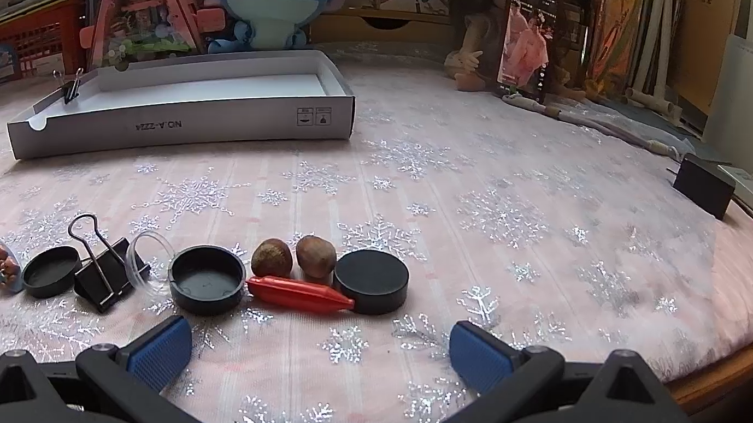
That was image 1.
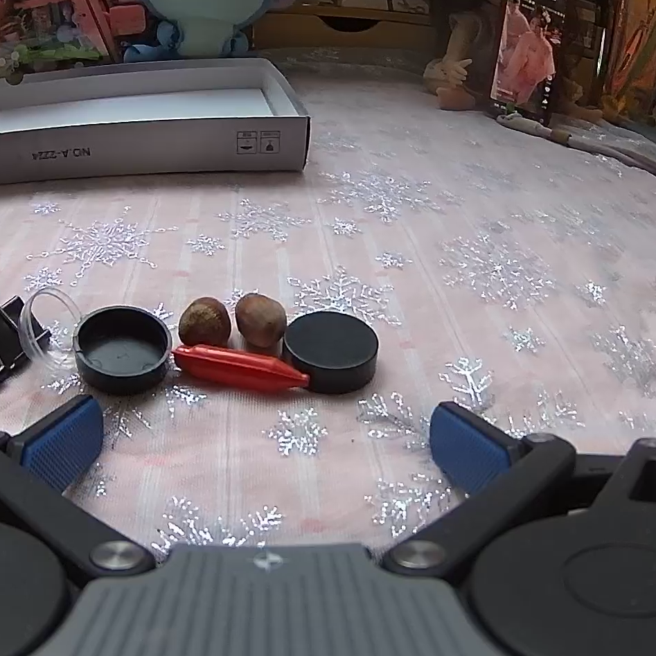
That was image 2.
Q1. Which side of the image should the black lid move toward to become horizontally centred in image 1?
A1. right

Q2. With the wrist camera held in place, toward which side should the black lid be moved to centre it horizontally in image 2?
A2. right

